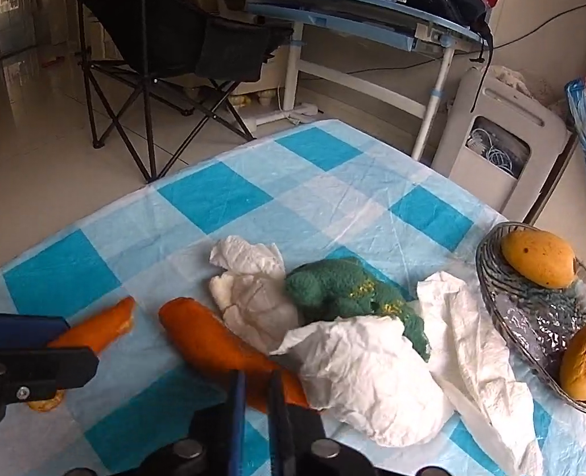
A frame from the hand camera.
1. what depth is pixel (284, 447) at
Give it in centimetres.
7.4 cm
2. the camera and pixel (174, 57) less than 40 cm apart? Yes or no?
No
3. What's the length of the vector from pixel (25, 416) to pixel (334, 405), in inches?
5.0 in
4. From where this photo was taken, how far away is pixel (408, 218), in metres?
0.240 m
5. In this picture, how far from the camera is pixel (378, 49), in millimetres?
1204 mm
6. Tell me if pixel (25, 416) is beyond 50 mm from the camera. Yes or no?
Yes
